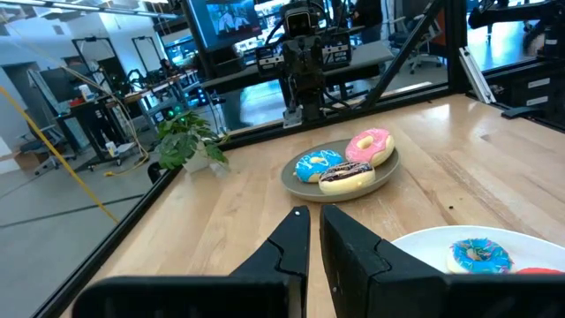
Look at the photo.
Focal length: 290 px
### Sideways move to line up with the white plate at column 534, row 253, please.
Right 7.8in.

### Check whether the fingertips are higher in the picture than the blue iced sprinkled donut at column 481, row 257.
Yep.

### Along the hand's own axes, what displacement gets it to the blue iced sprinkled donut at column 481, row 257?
Right 6.4in / down 4.3in / forward 4.3in.

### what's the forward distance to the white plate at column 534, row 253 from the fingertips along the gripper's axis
4.0in.

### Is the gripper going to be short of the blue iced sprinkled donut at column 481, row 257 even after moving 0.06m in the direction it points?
Yep.

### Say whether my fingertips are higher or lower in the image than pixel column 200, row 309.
Higher.

